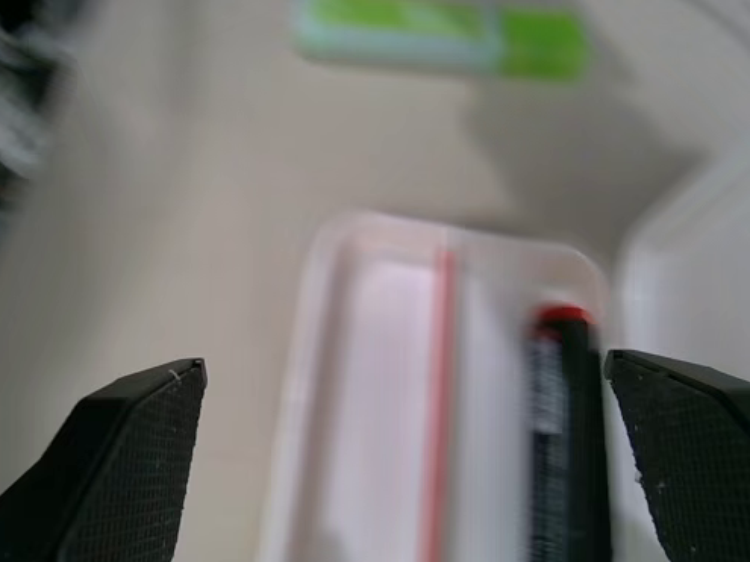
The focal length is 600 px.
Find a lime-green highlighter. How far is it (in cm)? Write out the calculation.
Pixel: (343, 24)
Edges: (293, 20), (586, 47)
Size in pixels = √((586 - 293)² + (47 - 20)²) = 294 px
Actual size ≈ 11.3 cm
Distance = focal length × actual size / size in pixels = 600 × 11.3 / 294 = 23.1 cm
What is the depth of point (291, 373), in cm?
17.3
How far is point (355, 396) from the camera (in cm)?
17.4
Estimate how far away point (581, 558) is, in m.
0.149
